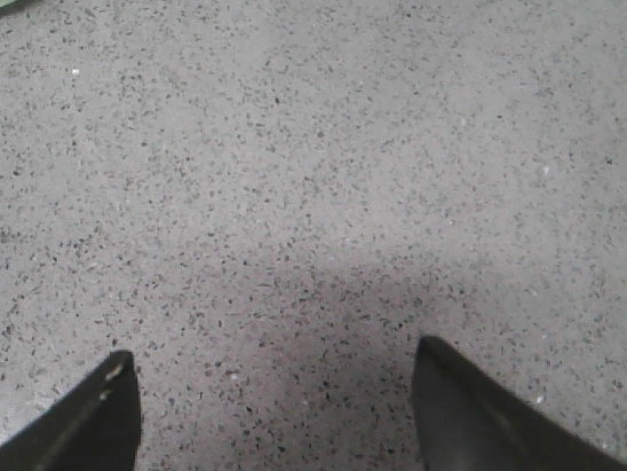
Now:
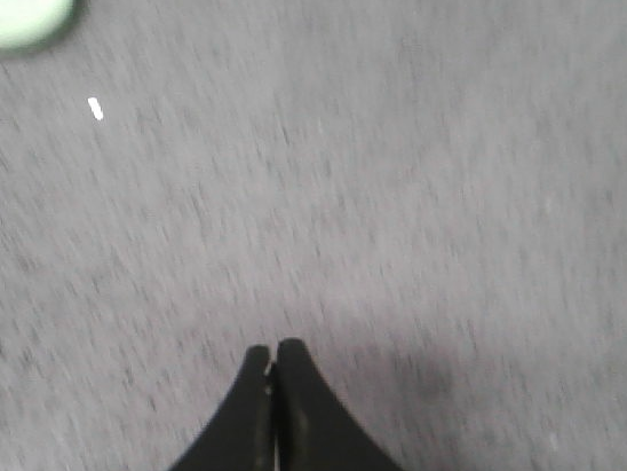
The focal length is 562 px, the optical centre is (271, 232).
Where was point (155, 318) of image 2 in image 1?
[140, 291]
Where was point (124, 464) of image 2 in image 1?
hidden
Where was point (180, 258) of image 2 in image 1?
[166, 230]
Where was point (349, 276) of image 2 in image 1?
[341, 249]
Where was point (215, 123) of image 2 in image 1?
[202, 89]
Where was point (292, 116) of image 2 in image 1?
[282, 83]
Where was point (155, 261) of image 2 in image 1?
[140, 233]
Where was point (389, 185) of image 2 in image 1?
[382, 155]
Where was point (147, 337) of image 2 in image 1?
[132, 311]
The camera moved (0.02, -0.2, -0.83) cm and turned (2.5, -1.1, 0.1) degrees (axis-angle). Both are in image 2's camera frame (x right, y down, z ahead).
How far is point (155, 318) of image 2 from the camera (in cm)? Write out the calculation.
In image 1: (140, 291)
Lens distortion: small
Corrected for the turn = (140, 291) rotated by (-2.5, 1.1, -0.1) degrees = (151, 316)
Shift in x = 151 - 155 = -4 px, too small to triangulate
Depth ≈ 24.5 cm
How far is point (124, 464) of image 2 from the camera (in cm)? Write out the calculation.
In image 1: hidden, so can't triangulate
Depth ≈ 22.1 cm
